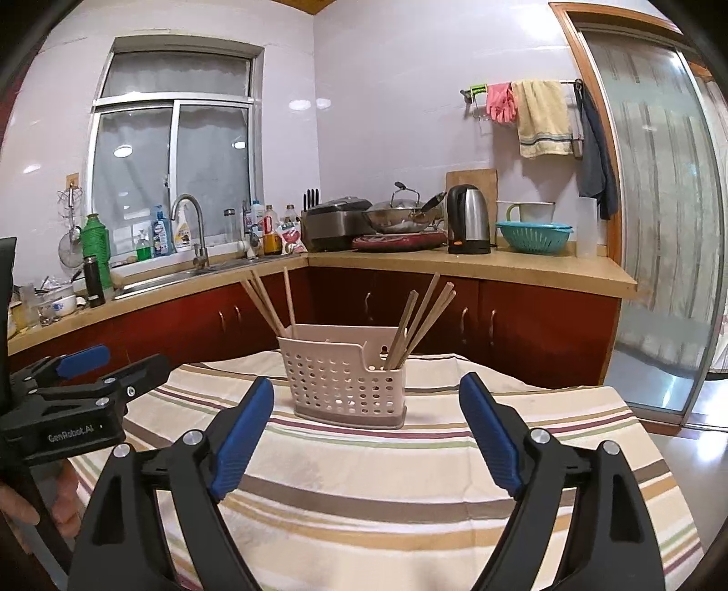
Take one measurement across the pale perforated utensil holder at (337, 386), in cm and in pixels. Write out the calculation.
True span ~ 15.7 cm
Edges: (340, 425), (343, 326)
Span in the image = sqrt((343 - 340)**2 + (425 - 326)**2) = 99 px
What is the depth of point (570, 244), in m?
0.80
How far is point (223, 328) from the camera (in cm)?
88.7
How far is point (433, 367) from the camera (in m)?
0.59
